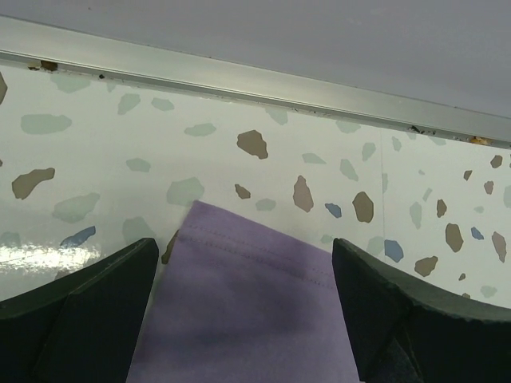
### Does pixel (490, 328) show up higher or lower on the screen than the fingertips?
Pixel (490, 328) is lower in the image.

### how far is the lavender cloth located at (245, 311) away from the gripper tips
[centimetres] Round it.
The Euclidean distance from the gripper fingertips to the lavender cloth located at (245, 311) is 4 cm.

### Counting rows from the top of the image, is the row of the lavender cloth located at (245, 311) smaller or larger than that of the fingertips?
The row number is larger for the lavender cloth located at (245, 311).

